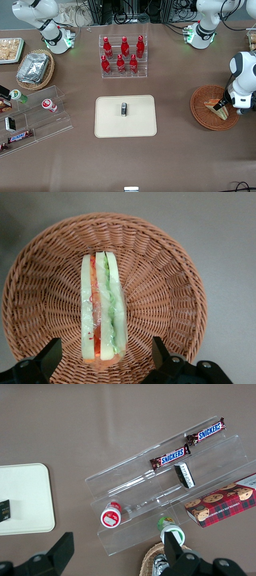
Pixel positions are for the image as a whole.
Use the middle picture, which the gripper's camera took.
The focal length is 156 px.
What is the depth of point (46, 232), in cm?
20.2
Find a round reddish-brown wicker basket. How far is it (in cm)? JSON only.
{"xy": [160, 284], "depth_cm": 25.9}
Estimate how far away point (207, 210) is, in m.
0.260
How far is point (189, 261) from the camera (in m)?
0.213
